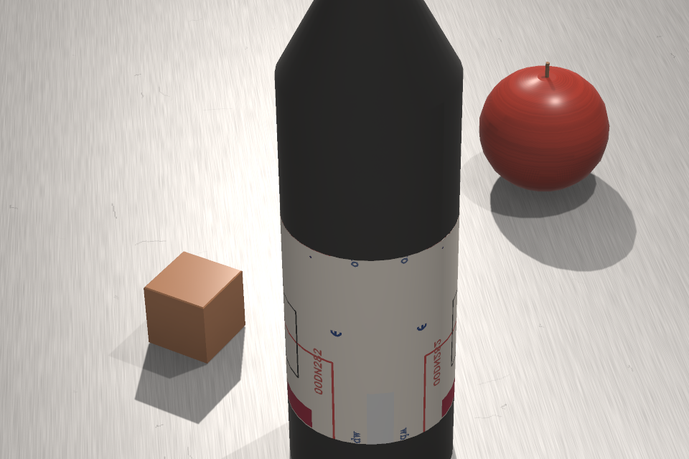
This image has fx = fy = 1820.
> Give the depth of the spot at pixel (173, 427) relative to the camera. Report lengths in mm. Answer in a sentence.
The z-distance from the camera to the spot at pixel (173, 427) is 994 millimetres.
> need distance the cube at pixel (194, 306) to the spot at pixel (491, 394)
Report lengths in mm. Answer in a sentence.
distance from the cube at pixel (194, 306) to the spot at pixel (491, 394) is roughly 173 millimetres
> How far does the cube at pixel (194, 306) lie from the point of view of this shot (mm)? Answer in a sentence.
The distance between the camera and the cube at pixel (194, 306) comes out to 1017 millimetres.
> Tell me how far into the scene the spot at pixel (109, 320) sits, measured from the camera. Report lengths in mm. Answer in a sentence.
The photo places the spot at pixel (109, 320) at a depth of 1072 millimetres.
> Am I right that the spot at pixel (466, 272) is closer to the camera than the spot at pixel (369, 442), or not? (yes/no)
no
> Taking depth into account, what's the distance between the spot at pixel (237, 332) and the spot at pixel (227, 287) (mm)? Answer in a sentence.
The Euclidean distance from the spot at pixel (237, 332) to the spot at pixel (227, 287) measures 38 millimetres.
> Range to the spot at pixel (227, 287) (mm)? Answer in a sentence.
The camera sees the spot at pixel (227, 287) at a depth of 1032 millimetres.
